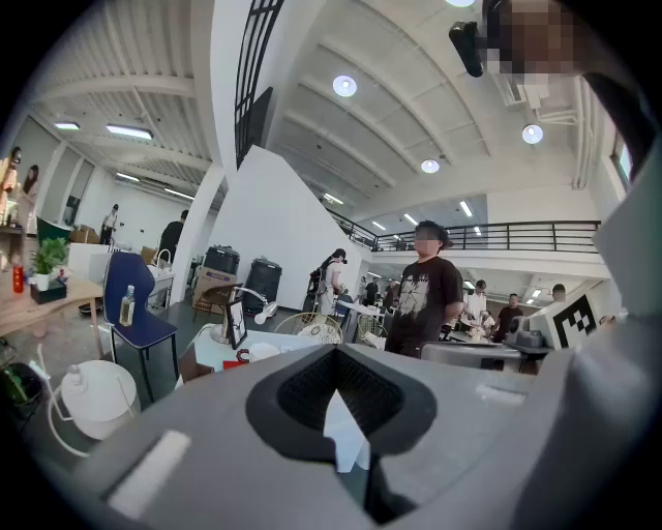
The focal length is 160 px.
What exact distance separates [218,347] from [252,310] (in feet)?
7.43

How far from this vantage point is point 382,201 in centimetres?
595.1

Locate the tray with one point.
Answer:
[236,364]

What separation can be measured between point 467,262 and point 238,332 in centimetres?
469.1

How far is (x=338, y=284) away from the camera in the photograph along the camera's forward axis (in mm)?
2198

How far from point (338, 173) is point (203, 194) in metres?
5.04

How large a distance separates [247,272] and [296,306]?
136.4 cm

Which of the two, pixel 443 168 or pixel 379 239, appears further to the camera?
pixel 379 239

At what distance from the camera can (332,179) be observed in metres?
6.10

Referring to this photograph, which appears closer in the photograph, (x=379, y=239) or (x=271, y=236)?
(x=271, y=236)

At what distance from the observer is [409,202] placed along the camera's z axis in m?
4.98

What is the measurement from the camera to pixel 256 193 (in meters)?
3.06

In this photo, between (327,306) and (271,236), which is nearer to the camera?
(327,306)

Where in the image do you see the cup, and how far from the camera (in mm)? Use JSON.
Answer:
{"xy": [259, 352], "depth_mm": 463}

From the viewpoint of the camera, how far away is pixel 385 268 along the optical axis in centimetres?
547.2

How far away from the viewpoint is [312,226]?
3759mm

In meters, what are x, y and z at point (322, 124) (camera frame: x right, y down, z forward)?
(-0.315, -4.460, 3.915)

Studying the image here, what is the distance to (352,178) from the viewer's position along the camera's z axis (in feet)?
19.39

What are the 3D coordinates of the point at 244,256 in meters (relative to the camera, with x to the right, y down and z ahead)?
(-1.815, -0.205, 2.984)
